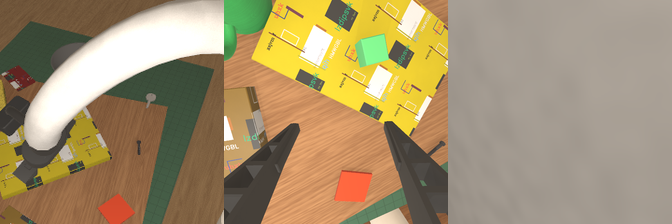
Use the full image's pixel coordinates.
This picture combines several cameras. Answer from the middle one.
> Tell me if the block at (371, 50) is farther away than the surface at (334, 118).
No.
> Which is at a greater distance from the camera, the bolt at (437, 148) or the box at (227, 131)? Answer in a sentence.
The bolt lies farther out.
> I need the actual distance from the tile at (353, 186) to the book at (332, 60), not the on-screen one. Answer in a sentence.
It's about 192 millimetres.
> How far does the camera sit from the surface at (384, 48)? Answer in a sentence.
The camera is 156 millimetres from the surface at (384, 48).
